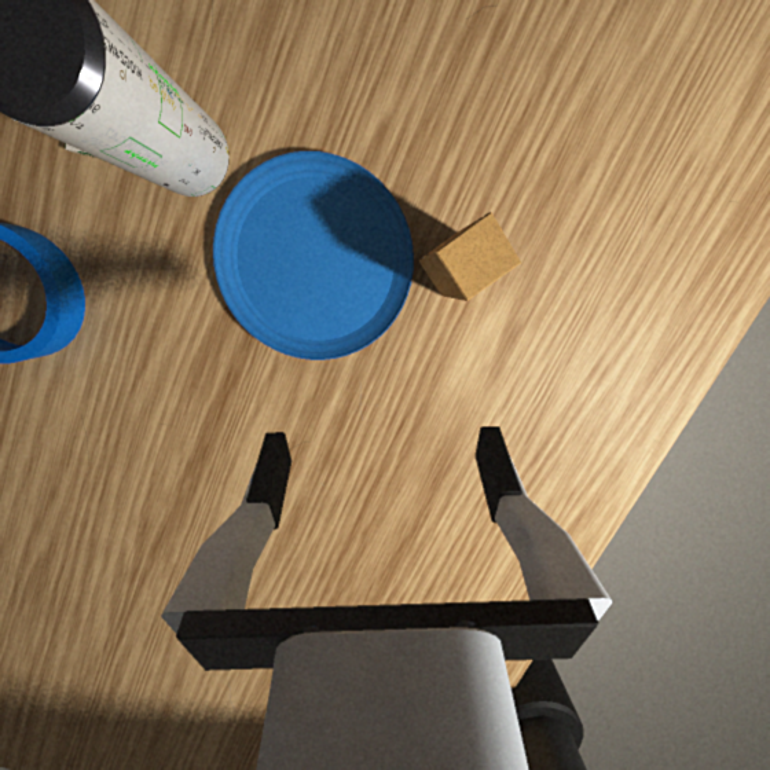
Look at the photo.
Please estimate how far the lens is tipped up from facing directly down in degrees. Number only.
14
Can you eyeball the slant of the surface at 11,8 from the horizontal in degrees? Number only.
0
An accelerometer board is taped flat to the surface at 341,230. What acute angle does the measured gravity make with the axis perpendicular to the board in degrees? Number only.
0
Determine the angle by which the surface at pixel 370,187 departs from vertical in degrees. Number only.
59
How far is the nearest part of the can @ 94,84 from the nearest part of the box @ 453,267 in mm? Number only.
141
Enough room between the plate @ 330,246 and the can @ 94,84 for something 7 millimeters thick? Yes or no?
yes
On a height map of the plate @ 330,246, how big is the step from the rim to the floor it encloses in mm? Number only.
8
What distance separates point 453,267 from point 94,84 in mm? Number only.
161
